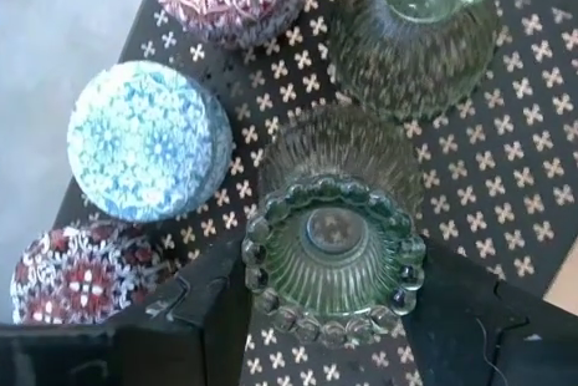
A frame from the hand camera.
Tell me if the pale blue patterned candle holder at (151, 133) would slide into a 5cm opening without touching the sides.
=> no
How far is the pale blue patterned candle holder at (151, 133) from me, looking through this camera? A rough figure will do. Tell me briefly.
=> Measured from the camera, the pale blue patterned candle holder at (151, 133) is 14cm away.
